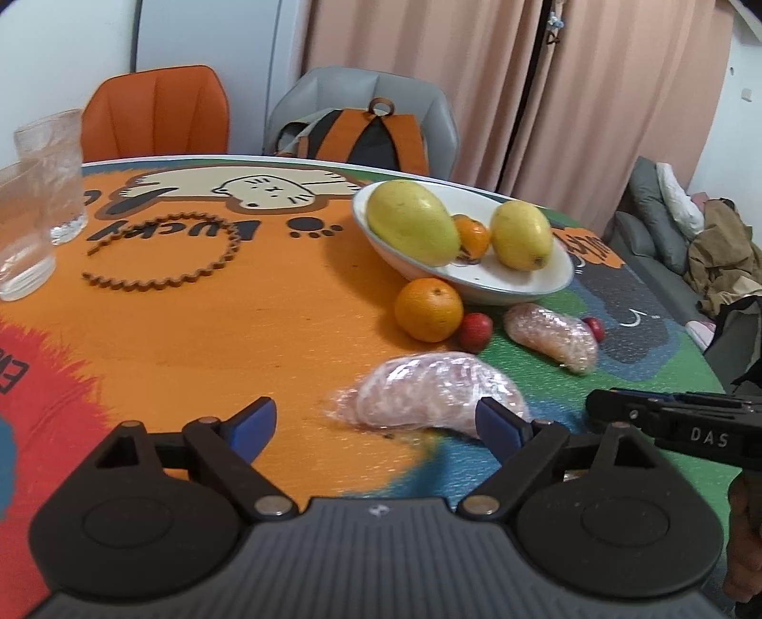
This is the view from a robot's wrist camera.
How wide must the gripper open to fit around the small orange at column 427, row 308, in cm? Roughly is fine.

4 cm.

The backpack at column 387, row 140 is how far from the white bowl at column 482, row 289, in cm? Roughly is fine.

64 cm.

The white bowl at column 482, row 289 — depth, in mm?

222 mm.

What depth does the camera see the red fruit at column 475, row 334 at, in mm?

220 mm.

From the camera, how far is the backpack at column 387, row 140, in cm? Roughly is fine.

73 cm.

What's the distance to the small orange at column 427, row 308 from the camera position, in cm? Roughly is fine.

21 cm.

